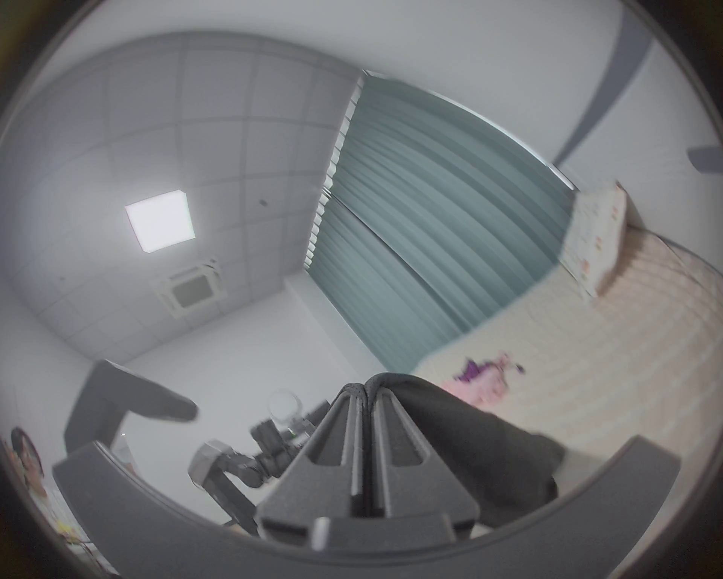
Input: Tell me how far into the scene point x=372, y=227 sits, measured from the camera. I need it in centimetres.
Output: About 231 centimetres
Input: Estimate the camera's range to point x=283, y=282. I need it in centimetres.
Output: About 367 centimetres
Input: Quick one: depth of point x=246, y=182? I need it in centimetres.
Output: About 175 centimetres
